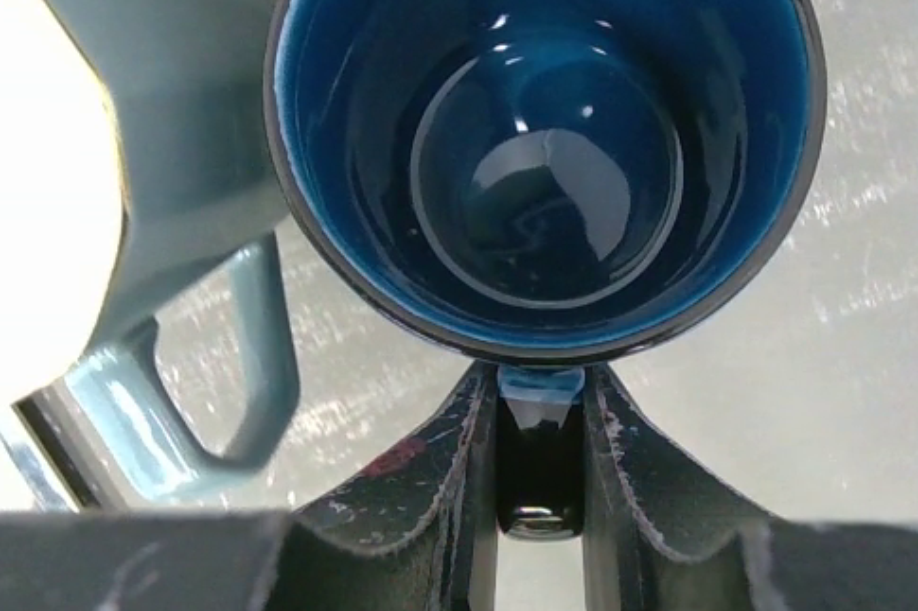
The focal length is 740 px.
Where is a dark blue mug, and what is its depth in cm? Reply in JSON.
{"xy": [546, 67], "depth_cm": 15.7}
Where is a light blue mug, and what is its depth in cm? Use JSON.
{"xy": [171, 38], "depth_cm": 12.2}
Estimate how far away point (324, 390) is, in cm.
23.6
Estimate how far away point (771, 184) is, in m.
0.120
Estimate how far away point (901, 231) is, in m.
0.211
